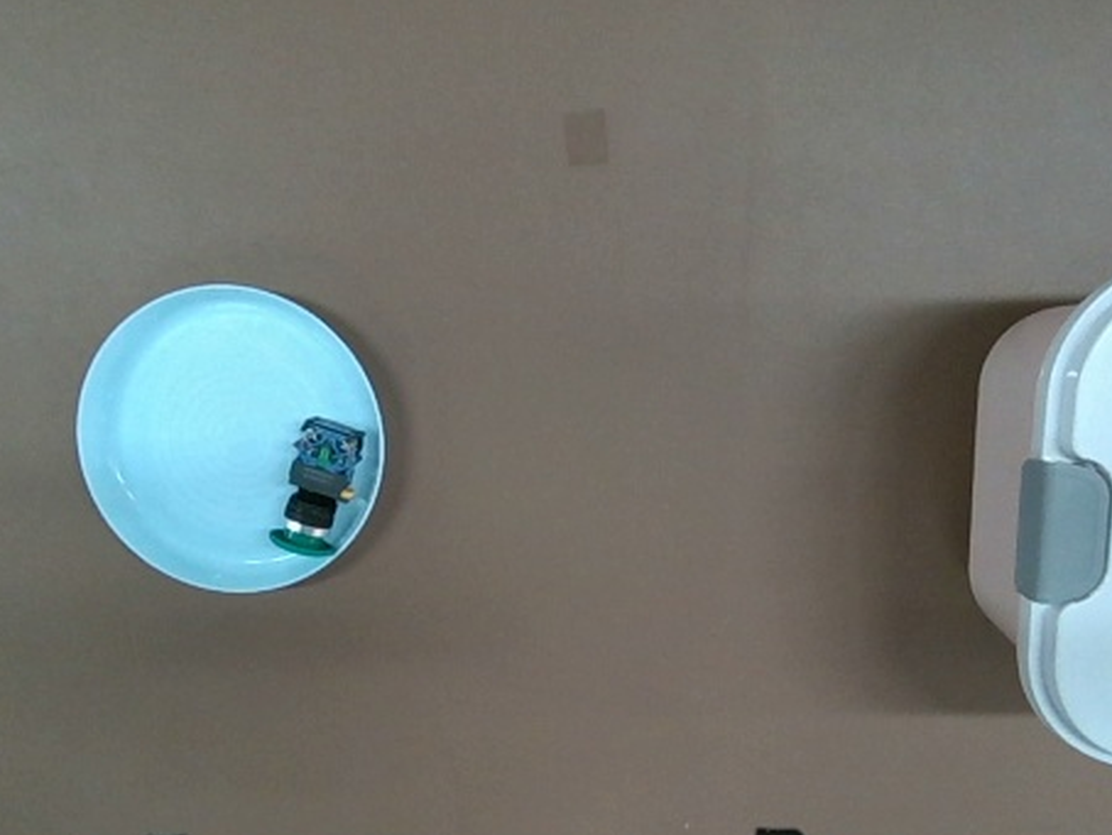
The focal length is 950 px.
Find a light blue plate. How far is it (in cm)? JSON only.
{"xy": [202, 388], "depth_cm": 57.4}
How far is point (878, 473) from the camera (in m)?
0.573
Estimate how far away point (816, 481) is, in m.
0.575
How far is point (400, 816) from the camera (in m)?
0.624
